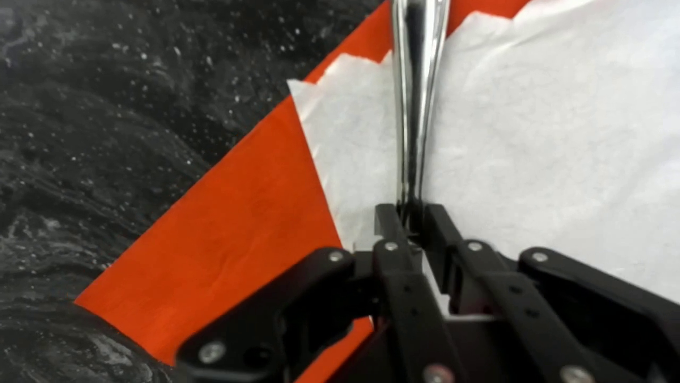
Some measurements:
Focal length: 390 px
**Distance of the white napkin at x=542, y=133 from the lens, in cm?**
16.0

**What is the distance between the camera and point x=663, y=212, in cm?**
17.6

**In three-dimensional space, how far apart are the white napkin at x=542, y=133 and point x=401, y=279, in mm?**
100

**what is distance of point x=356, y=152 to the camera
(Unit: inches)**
6.2

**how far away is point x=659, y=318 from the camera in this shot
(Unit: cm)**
9.4

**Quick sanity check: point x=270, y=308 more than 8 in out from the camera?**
No.

